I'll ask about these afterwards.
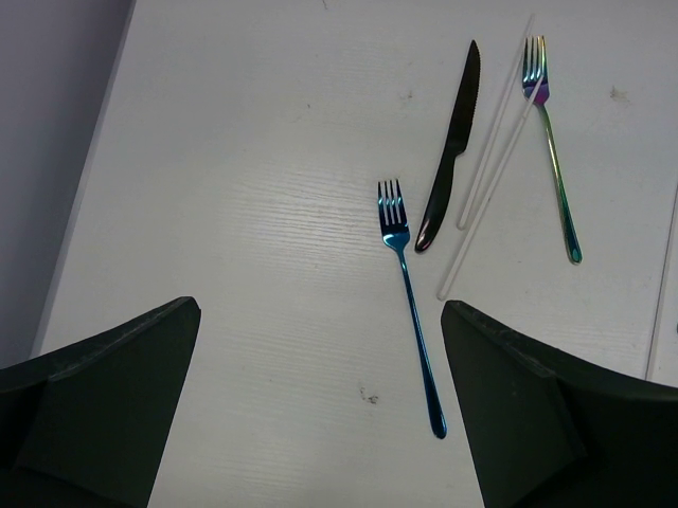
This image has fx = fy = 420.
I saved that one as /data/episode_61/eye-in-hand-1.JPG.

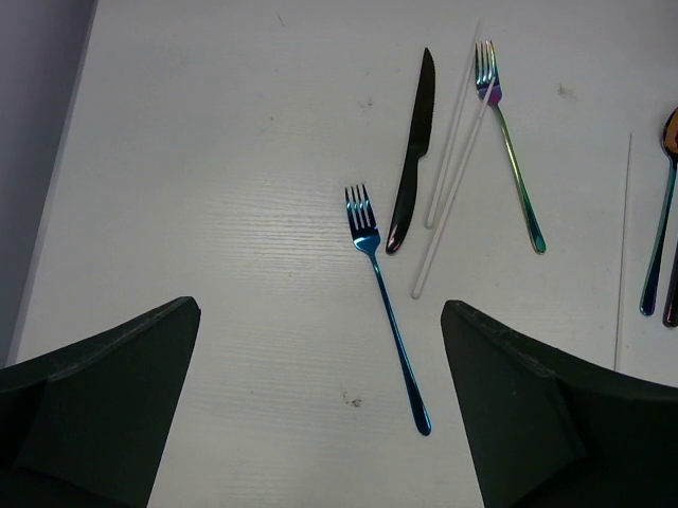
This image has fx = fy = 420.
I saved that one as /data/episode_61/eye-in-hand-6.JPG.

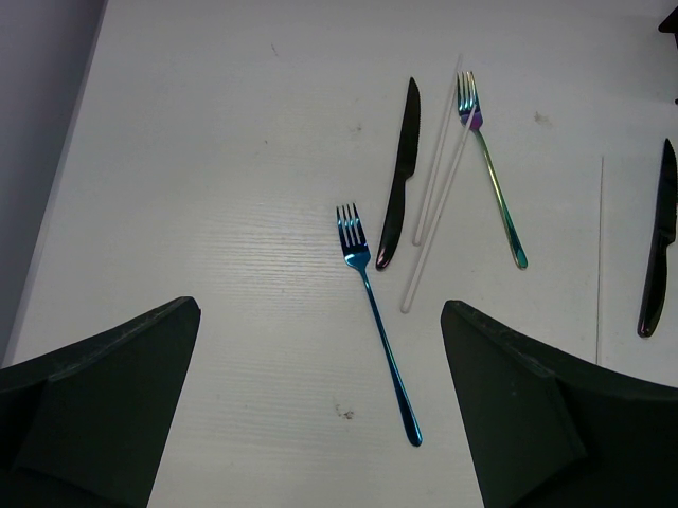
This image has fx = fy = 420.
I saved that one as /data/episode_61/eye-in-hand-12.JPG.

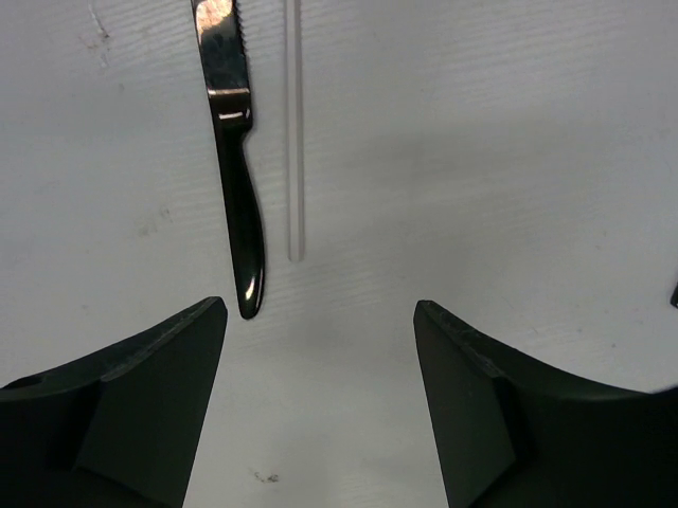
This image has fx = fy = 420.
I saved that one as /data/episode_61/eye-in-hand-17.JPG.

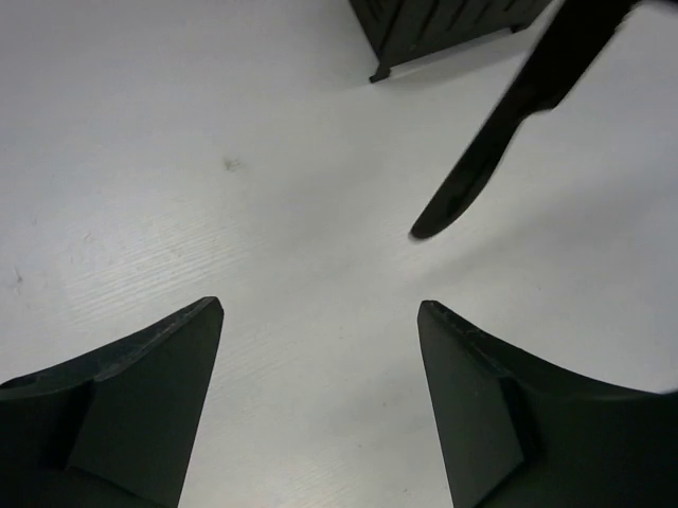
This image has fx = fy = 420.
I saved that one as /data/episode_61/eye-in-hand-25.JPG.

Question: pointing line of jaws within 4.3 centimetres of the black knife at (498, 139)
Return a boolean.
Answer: False

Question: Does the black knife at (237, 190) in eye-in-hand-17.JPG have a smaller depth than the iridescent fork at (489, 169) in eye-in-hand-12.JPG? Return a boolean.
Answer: True

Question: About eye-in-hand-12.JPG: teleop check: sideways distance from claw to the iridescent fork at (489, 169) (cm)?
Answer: Right 15.8 centimetres.

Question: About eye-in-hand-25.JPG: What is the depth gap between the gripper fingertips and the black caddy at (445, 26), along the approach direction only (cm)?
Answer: 29.8 centimetres.

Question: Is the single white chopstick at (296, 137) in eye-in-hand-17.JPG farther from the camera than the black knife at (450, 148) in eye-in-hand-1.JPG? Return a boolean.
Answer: False

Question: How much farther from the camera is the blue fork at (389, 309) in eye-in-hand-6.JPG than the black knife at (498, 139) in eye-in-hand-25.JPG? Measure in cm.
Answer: 18.6 centimetres.

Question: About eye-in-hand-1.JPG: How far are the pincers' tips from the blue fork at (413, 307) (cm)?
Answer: 20.9 centimetres.

